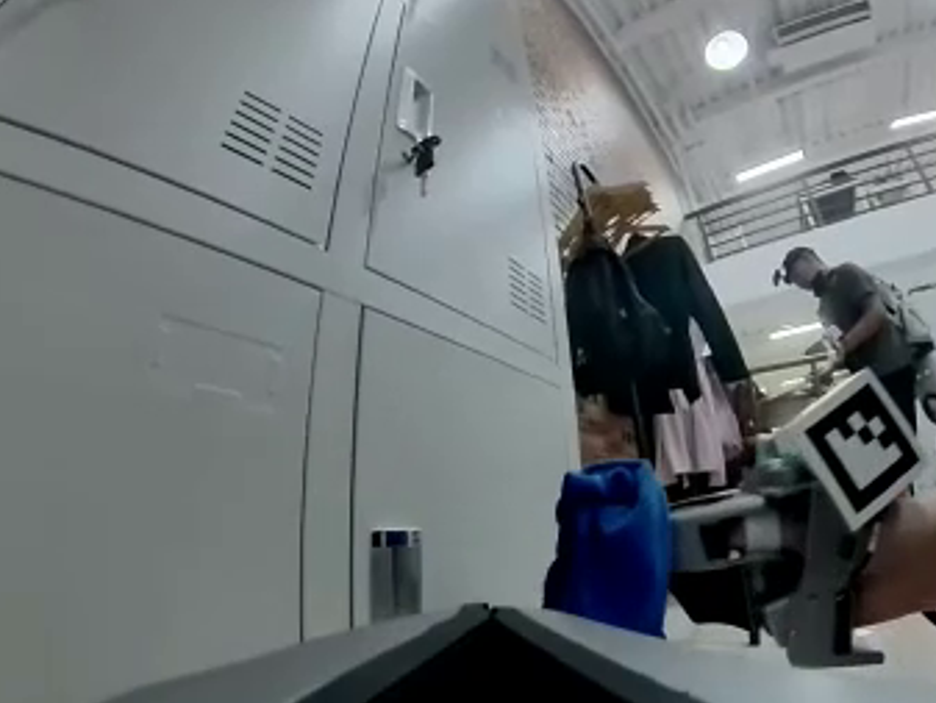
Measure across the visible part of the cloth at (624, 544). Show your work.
Actual size ≈ 5.8 cm
Edges: (560, 535), (670, 551)
Apparent size = √((670 - 560)² + (551 - 535)²) = 111 px
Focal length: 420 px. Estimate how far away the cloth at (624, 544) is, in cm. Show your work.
Distance from the camera = focal length · actual size / apparent size = 420 · 5.8 / 111 = 21.9 cm
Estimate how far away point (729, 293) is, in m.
3.616
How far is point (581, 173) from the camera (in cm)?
135.3
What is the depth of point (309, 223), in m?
0.249
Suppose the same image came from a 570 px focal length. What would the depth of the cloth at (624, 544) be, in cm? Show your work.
Distance from the camera = focal length · actual size / apparent size = 570 · 5.8 / 111 = 29.8 cm
